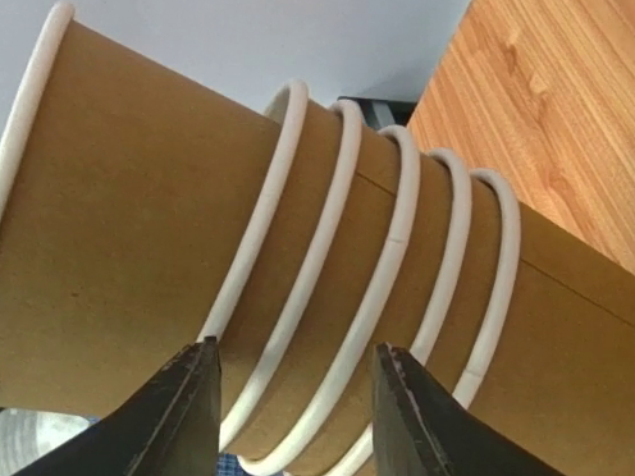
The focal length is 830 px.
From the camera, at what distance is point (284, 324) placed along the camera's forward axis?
0.497ft

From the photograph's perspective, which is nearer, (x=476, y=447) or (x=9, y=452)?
(x=476, y=447)

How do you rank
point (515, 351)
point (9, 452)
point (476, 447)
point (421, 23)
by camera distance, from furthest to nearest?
1. point (9, 452)
2. point (421, 23)
3. point (515, 351)
4. point (476, 447)

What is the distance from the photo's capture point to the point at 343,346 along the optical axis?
156mm

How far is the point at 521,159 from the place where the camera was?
1.056ft

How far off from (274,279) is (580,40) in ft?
0.61

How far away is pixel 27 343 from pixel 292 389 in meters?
0.05

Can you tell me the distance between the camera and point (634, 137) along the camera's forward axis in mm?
265

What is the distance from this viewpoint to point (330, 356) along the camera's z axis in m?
0.16

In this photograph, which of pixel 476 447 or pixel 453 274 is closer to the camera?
pixel 476 447

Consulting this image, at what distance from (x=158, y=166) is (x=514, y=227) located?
0.07 metres

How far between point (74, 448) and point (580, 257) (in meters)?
0.12

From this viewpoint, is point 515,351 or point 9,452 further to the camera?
point 9,452

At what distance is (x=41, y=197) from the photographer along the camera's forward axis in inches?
5.37

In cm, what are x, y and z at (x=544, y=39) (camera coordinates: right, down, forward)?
(8.3, -7.3, 30.8)

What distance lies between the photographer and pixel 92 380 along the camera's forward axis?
0.499 ft

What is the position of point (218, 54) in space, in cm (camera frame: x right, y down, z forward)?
(-5.2, -9.5, 43.1)

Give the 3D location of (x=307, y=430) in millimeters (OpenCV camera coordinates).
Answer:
(-2, 38, 159)

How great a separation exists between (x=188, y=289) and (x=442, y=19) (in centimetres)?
33.7

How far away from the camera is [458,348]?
0.529 ft

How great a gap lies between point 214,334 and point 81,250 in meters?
0.03

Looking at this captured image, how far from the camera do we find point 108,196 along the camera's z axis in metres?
0.14

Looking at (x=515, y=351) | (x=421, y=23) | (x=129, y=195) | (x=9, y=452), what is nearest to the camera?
(x=129, y=195)
